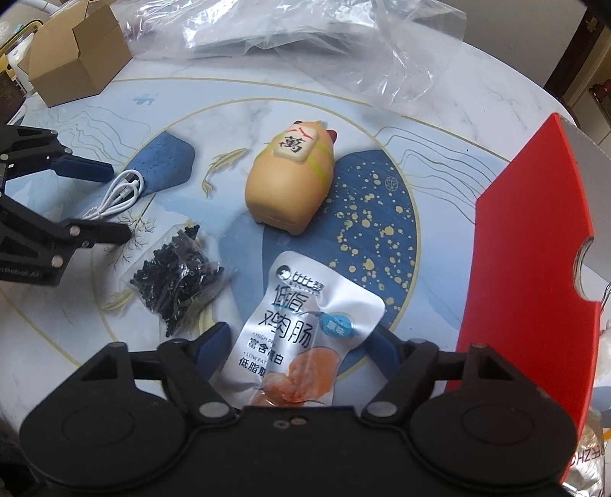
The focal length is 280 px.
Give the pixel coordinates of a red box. column 530, row 267
